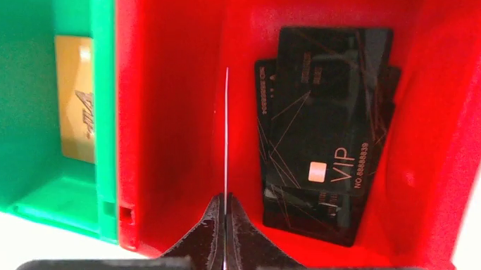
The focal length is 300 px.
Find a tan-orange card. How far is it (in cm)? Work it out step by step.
Position in the image: (75, 100)
Edges: (73, 36), (78, 159)
Apparent size = sqrt((78 - 73)^2 + (159 - 36)^2) = 123 px
Real size: about 8.4 cm
Distance = focal length * real size / apparent size = 300 * 8.4 / 123 = 20.5 cm
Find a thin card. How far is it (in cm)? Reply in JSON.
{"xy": [227, 131], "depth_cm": 18.2}
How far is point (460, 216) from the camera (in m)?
0.098
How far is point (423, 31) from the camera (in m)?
0.134
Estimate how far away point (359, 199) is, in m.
0.162
